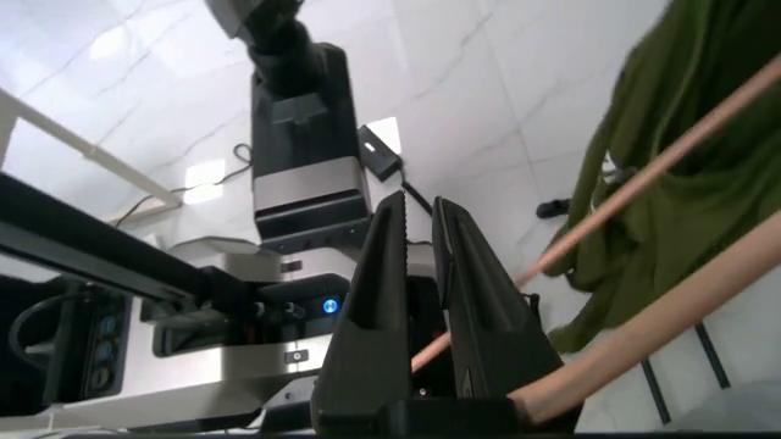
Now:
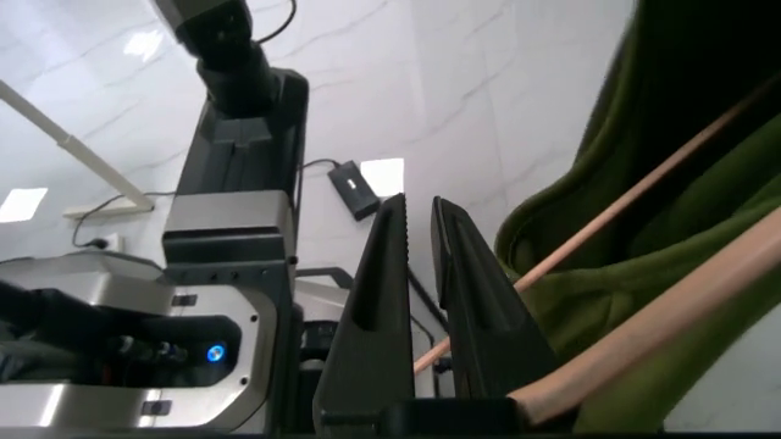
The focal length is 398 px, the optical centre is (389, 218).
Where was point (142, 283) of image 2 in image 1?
[252, 257]
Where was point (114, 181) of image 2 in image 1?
[140, 183]
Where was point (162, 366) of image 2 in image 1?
[286, 324]
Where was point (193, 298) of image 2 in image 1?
[298, 263]
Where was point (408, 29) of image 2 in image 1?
out of view
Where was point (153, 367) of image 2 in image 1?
[279, 326]
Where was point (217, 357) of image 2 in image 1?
[333, 309]
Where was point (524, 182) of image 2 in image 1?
[535, 117]
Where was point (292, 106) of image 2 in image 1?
[338, 78]
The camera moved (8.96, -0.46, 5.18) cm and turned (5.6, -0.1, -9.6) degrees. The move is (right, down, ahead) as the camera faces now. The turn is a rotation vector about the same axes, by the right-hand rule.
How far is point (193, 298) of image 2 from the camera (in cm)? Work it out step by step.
In image 1: (298, 263)
Lens distortion: small
Corrected for the turn = (298, 263) rotated by (-5.6, 0.1, 9.6) degrees = (288, 287)
Shift in x = 288 - 193 = 95 px
Pixels from centre = 288 - 389 = -101 px
Depth = (focal length × move right - pixels from centre × move ahead) / shift = (398 × 8.96 - (-101) × 5.18) / 95 = (3566.08 - (-523.18)) / 95 = 4089.26 / 95 = 43.0 cm
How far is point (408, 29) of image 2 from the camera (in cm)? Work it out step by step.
In image 1: out of view, so can't triangulate
Estimated depth ≈ 177.2 cm
